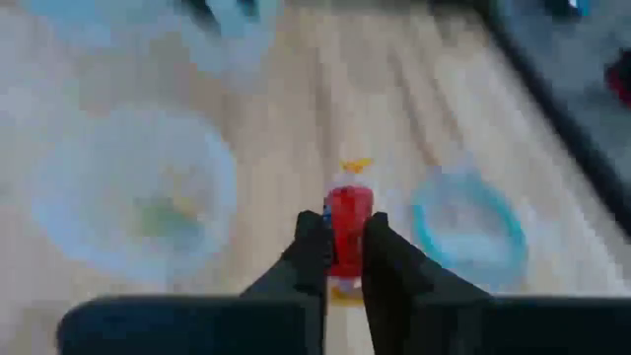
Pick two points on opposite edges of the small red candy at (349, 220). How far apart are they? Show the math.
True span ~ 3.0 cm
Endpoints: (349, 185), (349, 279)
Span in pixels = 279 - 185 = 94 px
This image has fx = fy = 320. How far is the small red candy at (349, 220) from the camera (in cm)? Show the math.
Depth = focal length * true span / span in pixels = 320 * 3.0 / 94 = 10.2 cm
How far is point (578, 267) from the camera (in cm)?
28.5
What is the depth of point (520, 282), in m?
0.267
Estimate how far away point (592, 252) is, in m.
0.297
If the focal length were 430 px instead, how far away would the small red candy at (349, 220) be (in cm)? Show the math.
Depth = focal length * true span / span in pixels = 430 * 3.0 / 94 = 13.7 cm
